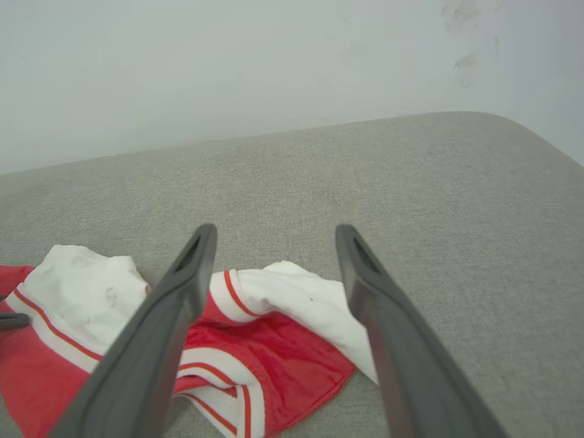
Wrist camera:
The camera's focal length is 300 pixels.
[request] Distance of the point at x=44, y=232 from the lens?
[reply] 31.6 cm
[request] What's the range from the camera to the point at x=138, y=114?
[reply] 61.2 cm
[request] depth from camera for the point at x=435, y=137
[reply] 39.7 cm
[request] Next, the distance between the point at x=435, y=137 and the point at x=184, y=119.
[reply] 49.0 cm
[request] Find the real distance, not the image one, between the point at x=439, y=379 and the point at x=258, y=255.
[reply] 20.5 cm
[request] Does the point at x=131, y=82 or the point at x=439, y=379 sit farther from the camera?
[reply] the point at x=131, y=82
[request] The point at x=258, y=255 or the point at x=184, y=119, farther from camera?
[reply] the point at x=184, y=119
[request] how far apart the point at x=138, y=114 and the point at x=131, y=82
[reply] 6.6 cm
